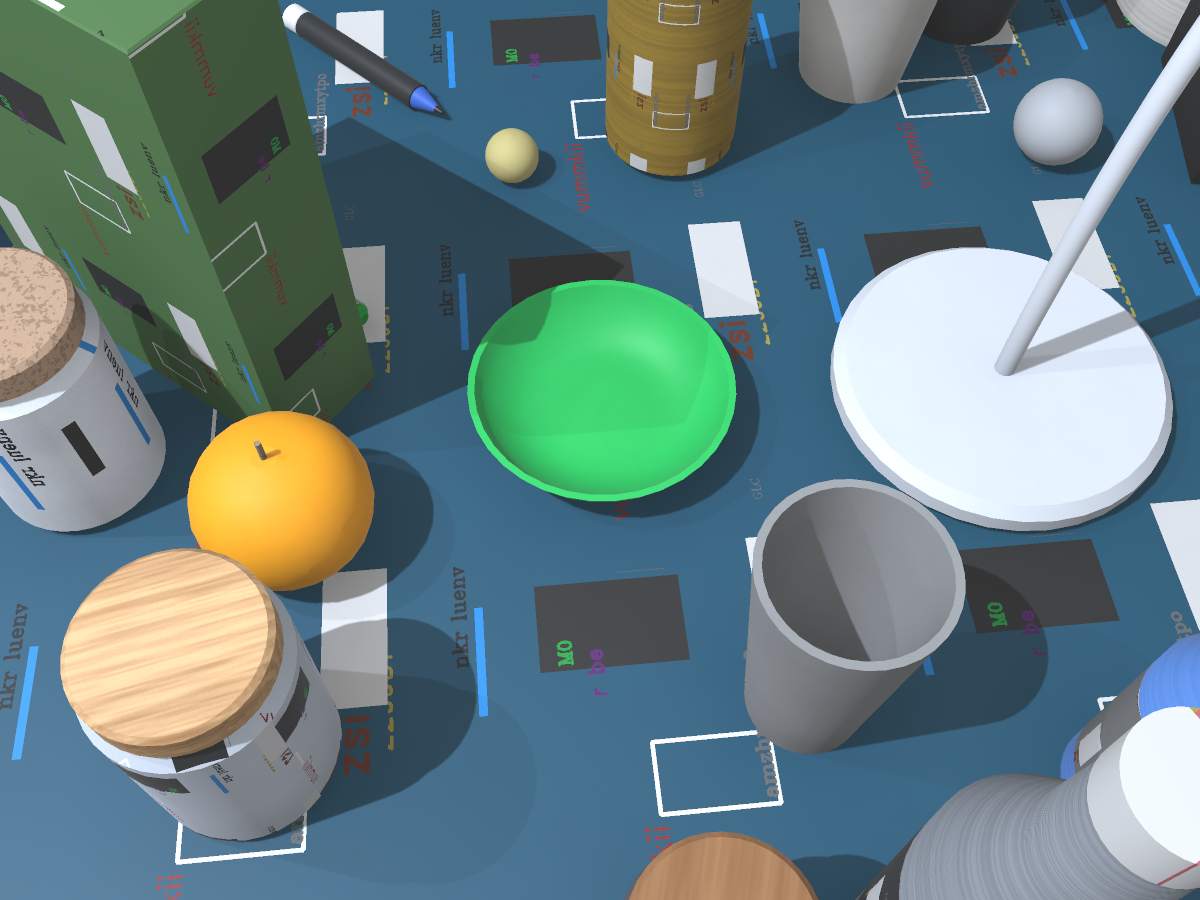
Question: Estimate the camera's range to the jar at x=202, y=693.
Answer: 0.355 m.

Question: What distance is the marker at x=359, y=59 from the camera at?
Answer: 0.642 m.

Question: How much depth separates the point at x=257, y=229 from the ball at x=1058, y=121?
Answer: 0.167 m.

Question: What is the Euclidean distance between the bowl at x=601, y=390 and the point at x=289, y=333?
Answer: 0.142 m.

